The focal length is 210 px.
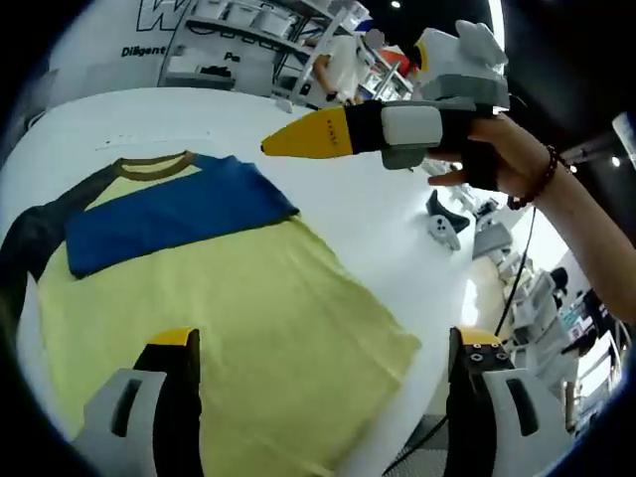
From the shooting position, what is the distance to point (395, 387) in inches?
6.70

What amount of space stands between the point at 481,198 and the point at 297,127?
553.3cm

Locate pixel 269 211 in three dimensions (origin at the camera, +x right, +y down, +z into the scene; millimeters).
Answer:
(-70, -36, 270)

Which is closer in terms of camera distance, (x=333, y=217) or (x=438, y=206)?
(x=333, y=217)

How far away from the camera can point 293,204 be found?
0.32 m

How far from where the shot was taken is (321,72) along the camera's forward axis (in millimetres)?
1075

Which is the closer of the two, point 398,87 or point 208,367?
point 208,367

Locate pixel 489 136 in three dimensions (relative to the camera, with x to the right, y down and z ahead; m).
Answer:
(0.116, -0.072, 0.100)

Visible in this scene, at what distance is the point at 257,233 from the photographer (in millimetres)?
239

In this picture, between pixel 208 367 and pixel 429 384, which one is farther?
pixel 429 384

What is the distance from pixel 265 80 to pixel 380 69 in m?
2.09

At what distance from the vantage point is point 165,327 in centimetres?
11.9

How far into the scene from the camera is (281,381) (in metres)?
0.14

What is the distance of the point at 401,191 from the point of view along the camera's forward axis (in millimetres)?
667

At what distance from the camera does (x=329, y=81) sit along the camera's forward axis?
43.49 inches

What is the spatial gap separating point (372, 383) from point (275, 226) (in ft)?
0.70

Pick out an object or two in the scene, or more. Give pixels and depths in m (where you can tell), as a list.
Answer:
- yellow T-shirt (229, 308): 0.162 m
- brown collar (154, 162): 0.226 m
- white table (378, 229): 0.386 m
- dark grey sleeve (30, 238)

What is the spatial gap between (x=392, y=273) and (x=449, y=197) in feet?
4.16
